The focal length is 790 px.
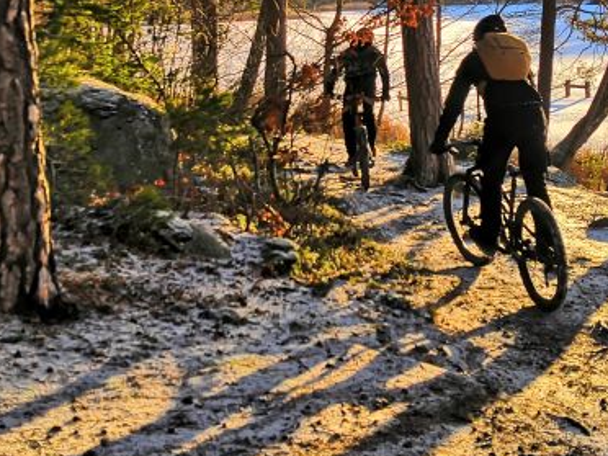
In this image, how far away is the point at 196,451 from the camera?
3.58 meters

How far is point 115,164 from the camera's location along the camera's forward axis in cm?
657

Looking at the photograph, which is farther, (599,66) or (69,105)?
(599,66)

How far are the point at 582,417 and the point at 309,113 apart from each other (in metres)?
4.06

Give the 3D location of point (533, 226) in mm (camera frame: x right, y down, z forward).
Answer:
(1753, -25, 6036)

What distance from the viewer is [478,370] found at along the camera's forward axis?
4.83m

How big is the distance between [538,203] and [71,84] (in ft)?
11.5

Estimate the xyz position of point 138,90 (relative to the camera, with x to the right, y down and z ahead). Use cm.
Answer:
(-164, -137, 776)

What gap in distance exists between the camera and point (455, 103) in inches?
234

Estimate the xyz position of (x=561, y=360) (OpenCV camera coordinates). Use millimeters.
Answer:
(1644, 824, 5165)

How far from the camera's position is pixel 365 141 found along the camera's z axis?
913cm

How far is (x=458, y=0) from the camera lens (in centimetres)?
3052

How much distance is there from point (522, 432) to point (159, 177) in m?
3.82

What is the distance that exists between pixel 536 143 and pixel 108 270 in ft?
10.2

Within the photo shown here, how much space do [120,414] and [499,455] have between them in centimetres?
175

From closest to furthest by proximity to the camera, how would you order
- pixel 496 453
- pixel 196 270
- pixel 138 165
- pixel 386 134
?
1. pixel 496 453
2. pixel 196 270
3. pixel 138 165
4. pixel 386 134

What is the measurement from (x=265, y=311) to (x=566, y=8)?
15.3m

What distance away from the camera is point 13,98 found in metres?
4.08

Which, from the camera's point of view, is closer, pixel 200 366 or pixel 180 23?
pixel 200 366

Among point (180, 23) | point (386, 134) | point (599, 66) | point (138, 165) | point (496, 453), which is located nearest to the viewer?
point (496, 453)

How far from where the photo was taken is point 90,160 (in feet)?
20.4

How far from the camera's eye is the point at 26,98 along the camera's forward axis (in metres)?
4.12

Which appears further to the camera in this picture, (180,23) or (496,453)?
(180,23)
